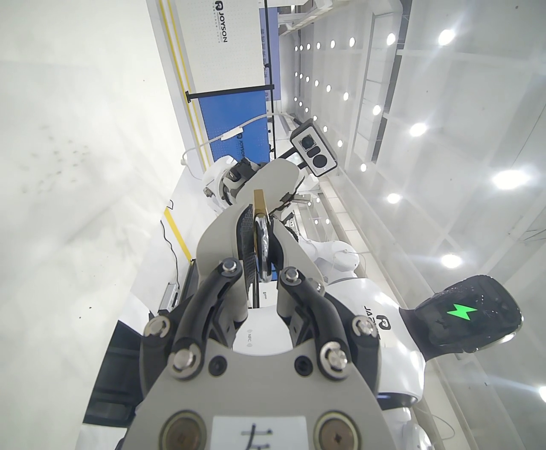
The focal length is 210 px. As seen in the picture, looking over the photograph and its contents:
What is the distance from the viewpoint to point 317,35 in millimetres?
6800

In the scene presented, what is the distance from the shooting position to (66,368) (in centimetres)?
22.7

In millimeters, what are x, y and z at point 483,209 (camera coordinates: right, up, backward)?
(4471, 317, -3912)

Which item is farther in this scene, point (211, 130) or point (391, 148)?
point (391, 148)

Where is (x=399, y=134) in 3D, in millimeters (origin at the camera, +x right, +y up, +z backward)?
(3504, 2366, -5221)

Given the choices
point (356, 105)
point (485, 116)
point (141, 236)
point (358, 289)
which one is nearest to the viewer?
point (141, 236)

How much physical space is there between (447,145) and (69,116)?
19.747ft

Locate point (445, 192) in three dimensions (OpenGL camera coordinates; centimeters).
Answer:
(406.8, 72.9, -445.9)

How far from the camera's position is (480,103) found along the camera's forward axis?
3.512m

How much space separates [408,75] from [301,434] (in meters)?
6.821

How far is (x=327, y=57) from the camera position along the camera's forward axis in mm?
6729

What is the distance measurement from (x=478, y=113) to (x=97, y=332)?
19.491 feet

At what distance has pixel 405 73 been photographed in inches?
184.90

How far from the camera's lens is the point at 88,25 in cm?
27.8

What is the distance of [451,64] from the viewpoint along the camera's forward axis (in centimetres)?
375.4

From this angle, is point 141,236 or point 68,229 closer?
point 68,229

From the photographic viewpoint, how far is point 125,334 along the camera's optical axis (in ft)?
2.351

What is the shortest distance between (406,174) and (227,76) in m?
5.034

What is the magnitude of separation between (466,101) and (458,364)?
5.437 meters

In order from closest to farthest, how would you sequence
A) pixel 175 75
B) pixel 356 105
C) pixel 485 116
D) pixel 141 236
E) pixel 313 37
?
1. pixel 141 236
2. pixel 175 75
3. pixel 485 116
4. pixel 356 105
5. pixel 313 37

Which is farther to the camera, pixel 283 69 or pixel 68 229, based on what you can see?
pixel 283 69

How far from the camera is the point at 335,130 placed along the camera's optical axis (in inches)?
283.97

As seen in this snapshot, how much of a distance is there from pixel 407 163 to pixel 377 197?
4.280ft
